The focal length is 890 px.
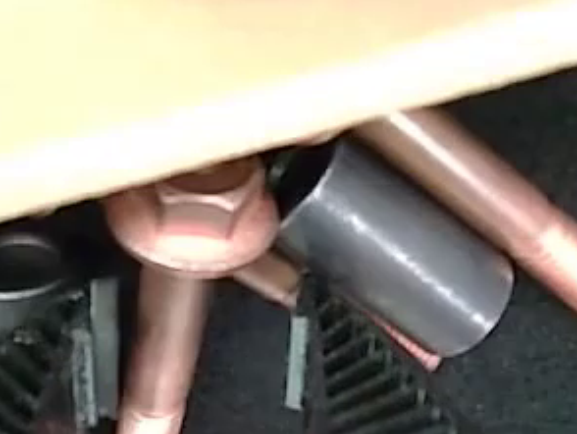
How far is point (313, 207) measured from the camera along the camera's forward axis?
121 mm

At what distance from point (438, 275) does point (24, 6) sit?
6.7 cm

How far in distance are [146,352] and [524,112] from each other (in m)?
0.064

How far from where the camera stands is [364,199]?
12.3cm

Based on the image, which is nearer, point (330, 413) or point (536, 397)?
point (330, 413)

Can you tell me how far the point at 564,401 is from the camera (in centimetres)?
15.8

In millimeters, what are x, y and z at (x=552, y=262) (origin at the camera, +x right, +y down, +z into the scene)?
(38, 6, 135)

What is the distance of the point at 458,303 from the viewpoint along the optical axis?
131 millimetres

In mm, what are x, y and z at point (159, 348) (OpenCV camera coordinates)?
(-19, 19, 129)

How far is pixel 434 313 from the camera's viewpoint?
13.1 cm

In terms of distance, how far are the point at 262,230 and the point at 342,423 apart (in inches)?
1.02

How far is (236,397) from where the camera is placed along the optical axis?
148 mm

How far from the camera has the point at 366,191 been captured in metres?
0.123

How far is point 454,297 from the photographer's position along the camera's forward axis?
131 millimetres
